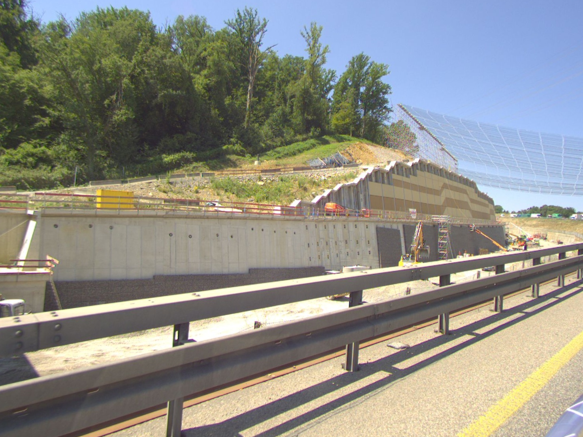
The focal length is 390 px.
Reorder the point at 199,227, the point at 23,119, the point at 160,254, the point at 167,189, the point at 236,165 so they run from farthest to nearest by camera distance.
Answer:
the point at 236,165, the point at 23,119, the point at 167,189, the point at 199,227, the point at 160,254

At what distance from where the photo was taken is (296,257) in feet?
154

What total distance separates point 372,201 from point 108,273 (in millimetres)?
49423

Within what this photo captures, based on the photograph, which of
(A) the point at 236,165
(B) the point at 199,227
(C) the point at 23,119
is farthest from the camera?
(A) the point at 236,165

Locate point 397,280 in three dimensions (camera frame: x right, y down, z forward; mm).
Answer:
(11718, 6569, 44380)

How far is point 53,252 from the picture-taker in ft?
91.2

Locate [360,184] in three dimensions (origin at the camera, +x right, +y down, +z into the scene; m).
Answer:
(11.81, -5.68, 68.16)

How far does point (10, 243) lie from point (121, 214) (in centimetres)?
809

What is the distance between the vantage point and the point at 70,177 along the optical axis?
171 feet

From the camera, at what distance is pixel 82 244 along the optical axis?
29383mm

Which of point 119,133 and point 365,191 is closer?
point 119,133

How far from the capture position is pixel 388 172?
77753mm

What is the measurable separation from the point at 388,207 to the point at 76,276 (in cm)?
5715

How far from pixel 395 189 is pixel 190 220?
5142cm

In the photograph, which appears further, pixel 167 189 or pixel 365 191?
pixel 365 191

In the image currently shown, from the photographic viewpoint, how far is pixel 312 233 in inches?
1988

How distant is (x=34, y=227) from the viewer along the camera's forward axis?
26.6 meters

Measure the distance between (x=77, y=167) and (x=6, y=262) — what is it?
91.6ft

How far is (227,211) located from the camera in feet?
152

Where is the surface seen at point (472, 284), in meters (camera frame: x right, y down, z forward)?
(9.73, 3.43, 21.83)

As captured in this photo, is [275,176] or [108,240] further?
[275,176]

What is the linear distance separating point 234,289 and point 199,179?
22.6m

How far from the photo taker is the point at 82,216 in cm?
2964
